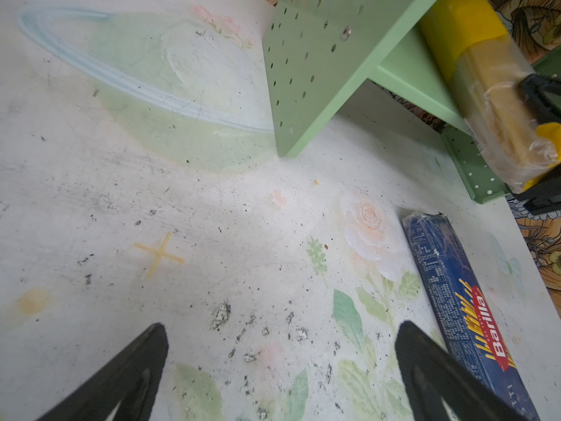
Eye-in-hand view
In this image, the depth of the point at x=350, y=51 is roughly 0.17 meters.
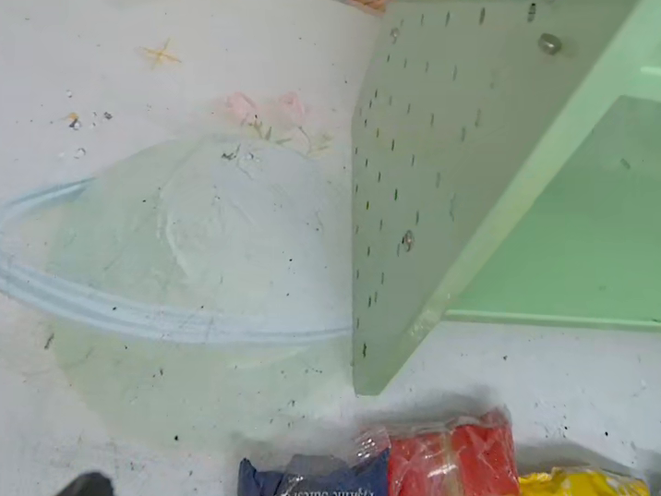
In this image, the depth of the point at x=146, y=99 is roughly 0.45 meters.
